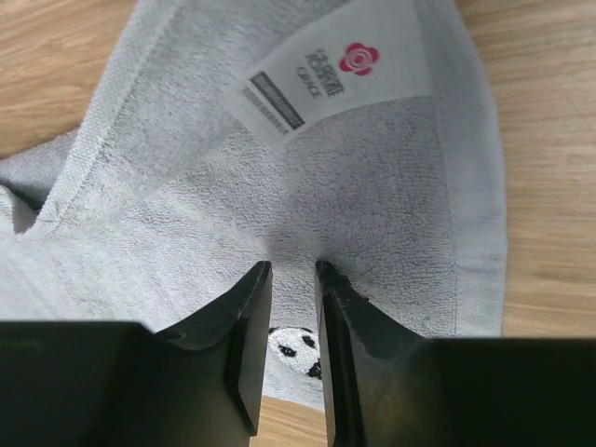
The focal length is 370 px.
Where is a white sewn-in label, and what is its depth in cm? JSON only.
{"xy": [358, 56], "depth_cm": 9.7}
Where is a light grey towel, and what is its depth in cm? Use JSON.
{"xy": [164, 199], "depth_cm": 15.7}
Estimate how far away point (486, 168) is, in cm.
10.1
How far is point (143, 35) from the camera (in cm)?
11.2
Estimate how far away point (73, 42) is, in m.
0.137
